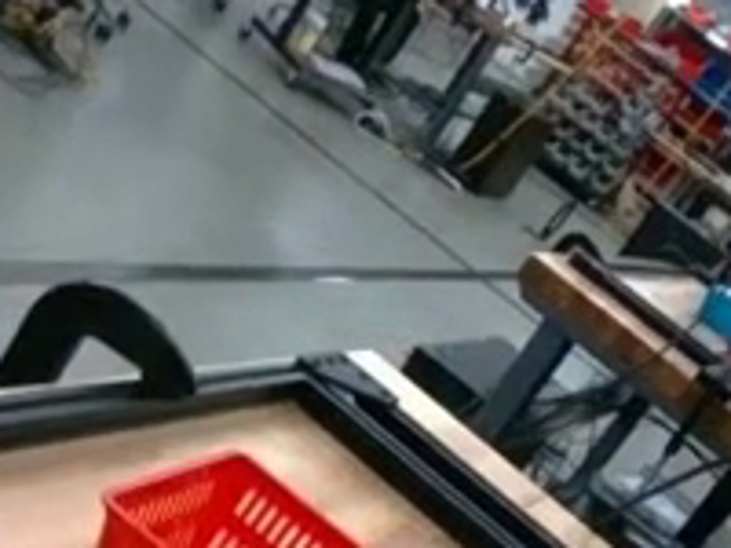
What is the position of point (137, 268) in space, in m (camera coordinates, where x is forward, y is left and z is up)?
(3.248, 0.563, 0.002)

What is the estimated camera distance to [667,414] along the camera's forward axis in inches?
68.56

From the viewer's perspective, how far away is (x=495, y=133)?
5047 millimetres

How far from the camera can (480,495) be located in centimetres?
82.5

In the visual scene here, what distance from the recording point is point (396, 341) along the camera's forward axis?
12.716 ft

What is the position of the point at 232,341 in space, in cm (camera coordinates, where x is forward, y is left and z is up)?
(314.8, 32.2, -18.0)

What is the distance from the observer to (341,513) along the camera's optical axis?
2.373 ft

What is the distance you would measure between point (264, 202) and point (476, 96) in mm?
1308

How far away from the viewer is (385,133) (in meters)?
5.37

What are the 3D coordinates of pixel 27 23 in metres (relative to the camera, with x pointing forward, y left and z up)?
(4.156, 1.027, 0.770)

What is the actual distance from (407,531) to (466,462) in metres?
0.12

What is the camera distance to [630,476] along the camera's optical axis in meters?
2.71

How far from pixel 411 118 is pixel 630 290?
339.1 centimetres

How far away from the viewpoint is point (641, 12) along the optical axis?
5.08m

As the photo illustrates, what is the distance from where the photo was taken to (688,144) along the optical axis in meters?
4.65
